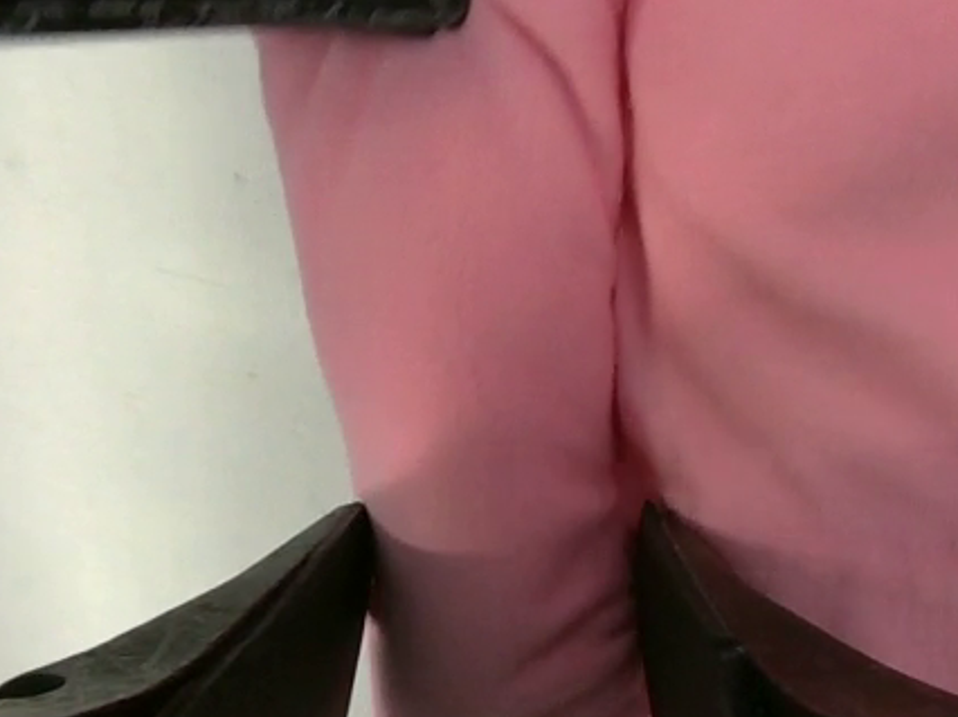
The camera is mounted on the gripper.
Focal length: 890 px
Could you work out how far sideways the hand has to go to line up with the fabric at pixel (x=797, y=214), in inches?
right by 1.5 in
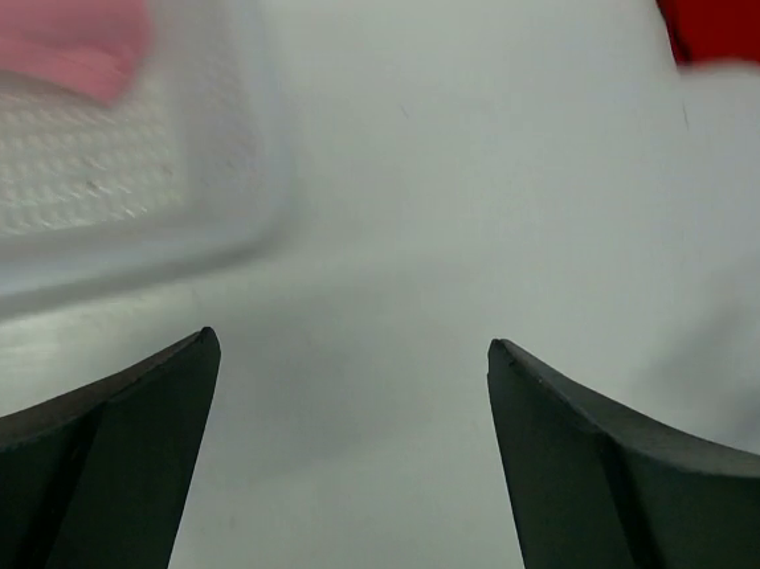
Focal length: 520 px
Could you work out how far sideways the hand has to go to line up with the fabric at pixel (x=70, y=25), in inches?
left by 6.9 in
